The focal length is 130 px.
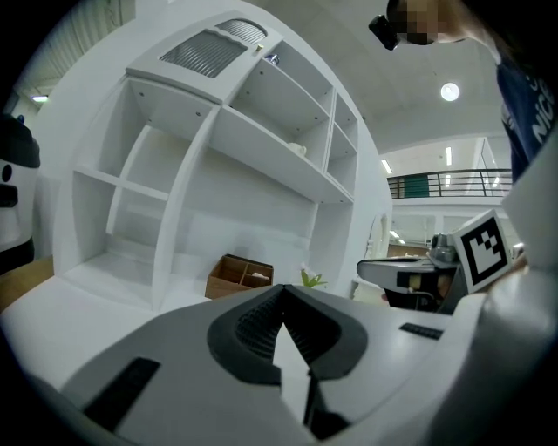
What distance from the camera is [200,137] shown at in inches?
9.09

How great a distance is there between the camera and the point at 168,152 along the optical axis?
0.38 metres

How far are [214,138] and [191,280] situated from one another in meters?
0.50

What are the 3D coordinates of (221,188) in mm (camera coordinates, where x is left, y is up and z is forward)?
(252, 144, 531)

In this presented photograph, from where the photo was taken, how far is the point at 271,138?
0.35 metres

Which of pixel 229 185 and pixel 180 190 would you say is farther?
pixel 229 185

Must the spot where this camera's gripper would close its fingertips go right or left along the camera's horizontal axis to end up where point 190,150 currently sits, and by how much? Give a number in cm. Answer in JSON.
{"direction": "left", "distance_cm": 19.4}

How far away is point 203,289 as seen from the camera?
1.200 feet

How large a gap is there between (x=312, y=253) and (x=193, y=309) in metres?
0.77

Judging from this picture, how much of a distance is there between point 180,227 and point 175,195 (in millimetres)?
316

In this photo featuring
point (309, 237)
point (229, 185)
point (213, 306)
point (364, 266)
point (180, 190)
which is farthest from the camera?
point (309, 237)

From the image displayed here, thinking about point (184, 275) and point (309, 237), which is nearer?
point (184, 275)

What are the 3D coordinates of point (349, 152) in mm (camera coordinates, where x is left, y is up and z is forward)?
(-413, 422, 686)

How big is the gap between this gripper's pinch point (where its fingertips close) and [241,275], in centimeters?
39.6

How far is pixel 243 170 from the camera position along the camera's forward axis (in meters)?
0.57

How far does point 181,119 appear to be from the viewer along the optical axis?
0.27 metres

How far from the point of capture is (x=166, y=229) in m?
0.21

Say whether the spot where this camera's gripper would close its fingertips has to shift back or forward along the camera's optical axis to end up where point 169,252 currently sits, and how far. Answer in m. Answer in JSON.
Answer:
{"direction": "forward", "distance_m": 0.181}

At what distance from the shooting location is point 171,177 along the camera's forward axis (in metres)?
0.40

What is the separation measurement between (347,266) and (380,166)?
5.287 feet

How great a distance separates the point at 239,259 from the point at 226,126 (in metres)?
0.46

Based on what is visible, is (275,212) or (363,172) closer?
(275,212)

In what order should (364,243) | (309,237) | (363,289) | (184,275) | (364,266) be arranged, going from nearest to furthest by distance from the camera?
1. (364,266)
2. (184,275)
3. (309,237)
4. (363,289)
5. (364,243)

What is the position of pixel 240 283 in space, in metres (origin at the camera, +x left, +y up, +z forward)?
(0.118, -0.181, 0.357)

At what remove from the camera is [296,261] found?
73.6cm

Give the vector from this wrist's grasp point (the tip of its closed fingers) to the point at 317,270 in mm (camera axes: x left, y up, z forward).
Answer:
(-206, -225, 604)

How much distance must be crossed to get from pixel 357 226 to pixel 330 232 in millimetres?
606
